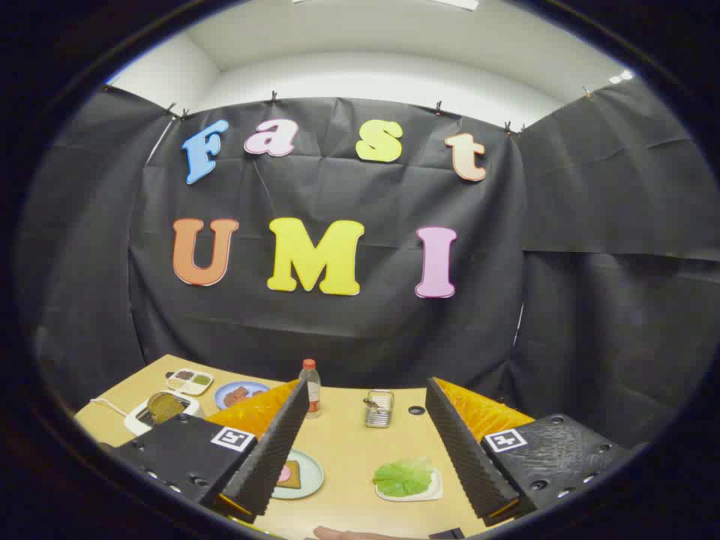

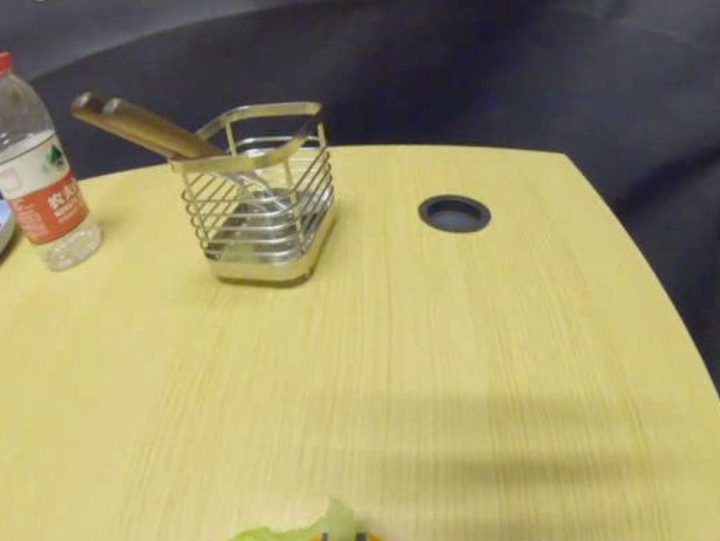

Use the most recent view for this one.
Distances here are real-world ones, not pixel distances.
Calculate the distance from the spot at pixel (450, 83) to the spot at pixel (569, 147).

19.4 centimetres

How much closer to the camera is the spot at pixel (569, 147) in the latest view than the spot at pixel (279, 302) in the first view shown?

32.1 centimetres

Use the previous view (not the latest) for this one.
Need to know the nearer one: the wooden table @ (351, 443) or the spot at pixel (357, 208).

The wooden table @ (351, 443)

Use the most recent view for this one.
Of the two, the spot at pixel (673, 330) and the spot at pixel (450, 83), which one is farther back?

The spot at pixel (450, 83)

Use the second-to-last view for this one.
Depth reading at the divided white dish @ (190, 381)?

56.7 centimetres

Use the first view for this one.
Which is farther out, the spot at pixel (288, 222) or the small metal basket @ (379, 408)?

The spot at pixel (288, 222)

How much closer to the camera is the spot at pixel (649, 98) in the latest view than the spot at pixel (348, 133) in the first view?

39.7 centimetres

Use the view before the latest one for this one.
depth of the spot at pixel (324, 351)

88.1 centimetres

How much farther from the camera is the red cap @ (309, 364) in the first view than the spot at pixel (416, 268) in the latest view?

26.5 centimetres

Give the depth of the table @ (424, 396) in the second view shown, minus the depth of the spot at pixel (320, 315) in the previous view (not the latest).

-68.2 centimetres

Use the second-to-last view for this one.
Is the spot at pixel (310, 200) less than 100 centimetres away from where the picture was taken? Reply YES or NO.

YES

